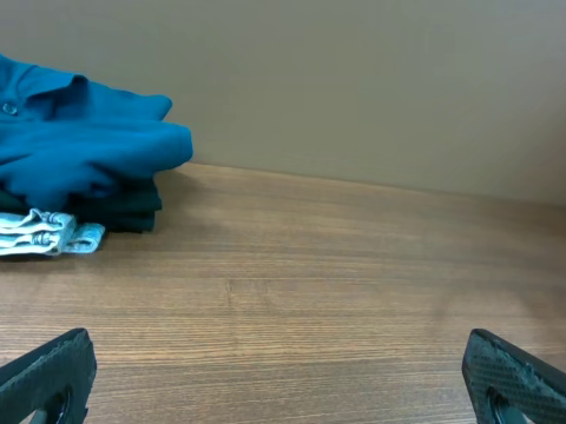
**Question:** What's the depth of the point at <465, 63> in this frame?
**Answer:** ~0.609m

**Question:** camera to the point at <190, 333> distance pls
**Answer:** ~0.319m

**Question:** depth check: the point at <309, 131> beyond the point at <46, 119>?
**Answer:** Yes

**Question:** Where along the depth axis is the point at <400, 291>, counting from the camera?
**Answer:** ~0.439m

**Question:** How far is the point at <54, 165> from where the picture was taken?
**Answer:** ~0.319m

